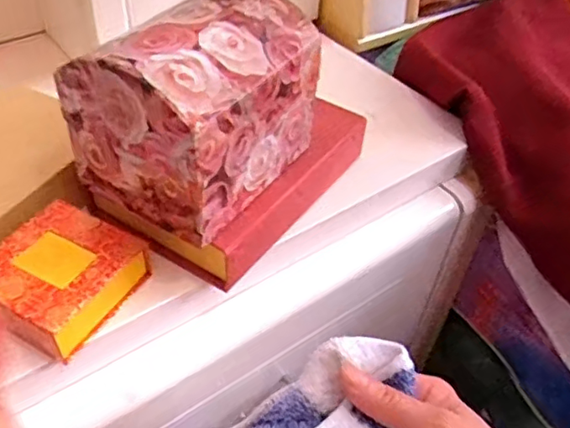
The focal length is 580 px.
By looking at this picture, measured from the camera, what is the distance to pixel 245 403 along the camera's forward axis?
0.472 m

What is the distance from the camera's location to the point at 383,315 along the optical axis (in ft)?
2.100

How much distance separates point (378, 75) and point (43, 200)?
1.117ft

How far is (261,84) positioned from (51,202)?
0.158 meters

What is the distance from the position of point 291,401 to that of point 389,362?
0.185ft

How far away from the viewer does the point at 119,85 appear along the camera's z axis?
281 mm

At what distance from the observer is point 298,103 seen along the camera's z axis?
1.191 ft

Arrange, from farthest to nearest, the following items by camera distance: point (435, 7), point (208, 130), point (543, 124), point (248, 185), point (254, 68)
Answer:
point (435, 7) → point (543, 124) → point (248, 185) → point (254, 68) → point (208, 130)

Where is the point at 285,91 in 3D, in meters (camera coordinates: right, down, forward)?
(0.000, -0.070, 0.337)

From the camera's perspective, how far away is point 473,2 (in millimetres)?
643

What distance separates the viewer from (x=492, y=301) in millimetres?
580

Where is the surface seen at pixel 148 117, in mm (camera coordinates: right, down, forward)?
(-67, -47, 284)

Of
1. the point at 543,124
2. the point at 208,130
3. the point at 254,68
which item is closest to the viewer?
the point at 208,130

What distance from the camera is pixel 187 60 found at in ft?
0.954

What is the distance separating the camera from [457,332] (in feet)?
2.109

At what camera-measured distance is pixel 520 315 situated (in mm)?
547

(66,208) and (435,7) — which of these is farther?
(435,7)

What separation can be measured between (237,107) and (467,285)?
15.52 inches

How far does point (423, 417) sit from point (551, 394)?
31.3 centimetres

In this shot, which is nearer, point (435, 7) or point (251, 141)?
point (251, 141)

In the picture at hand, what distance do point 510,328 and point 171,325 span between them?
35.2 cm

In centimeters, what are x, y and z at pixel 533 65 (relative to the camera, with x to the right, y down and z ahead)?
(23.0, -13.7, 56.1)

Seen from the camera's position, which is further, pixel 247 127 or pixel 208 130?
pixel 247 127
